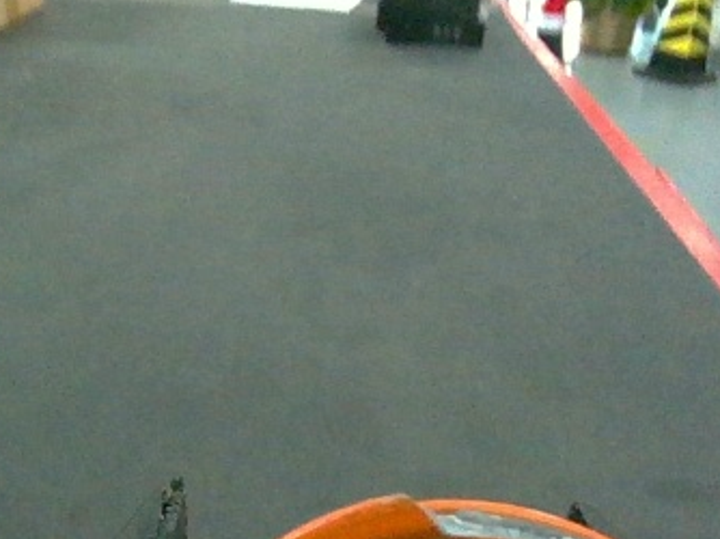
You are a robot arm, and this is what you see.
Q: Give me the depth of point x=31, y=106.
[1] 159.7 centimetres [2] 92.1 centimetres
A: 2
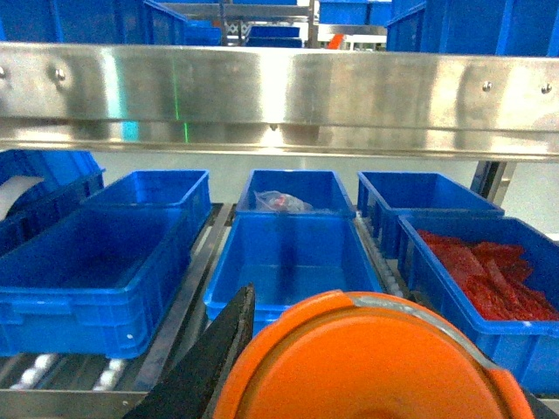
Q: Give me the depth of the orange cap located at x=366, y=366.
[1] 13.0 centimetres [2] 6.5 centimetres [3] 3.3 centimetres [4] 1.6 centimetres
A: 2
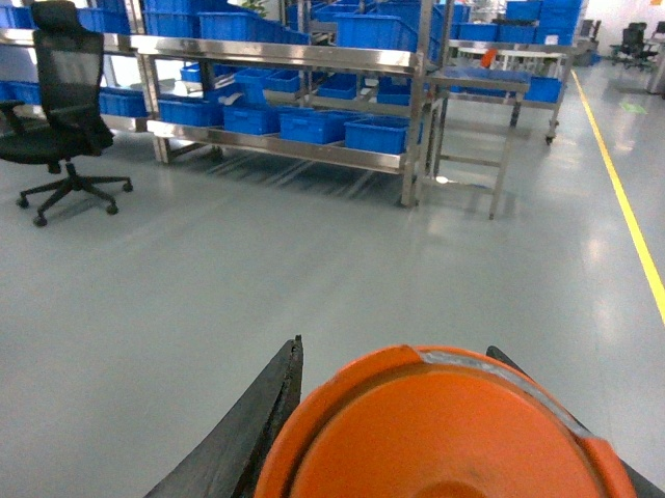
Q: Give me the depth of the orange cap located at x=447, y=437.
[1] 6.6 centimetres [2] 9.6 centimetres
A: 1
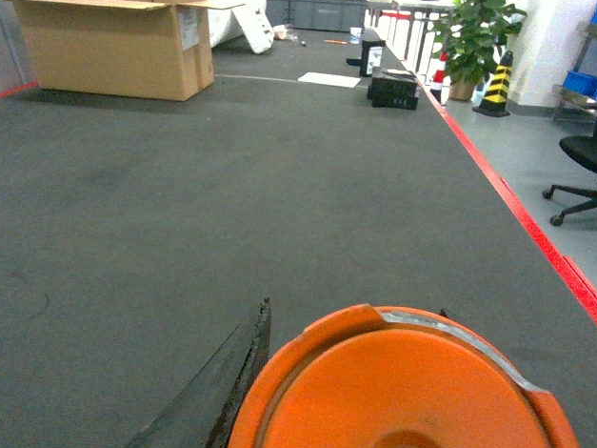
Q: Give me the depth of the orange cap located at x=400, y=395.
[1] 6.4 centimetres [2] 16.9 centimetres [3] 10.4 centimetres [4] 27.4 centimetres
A: 1
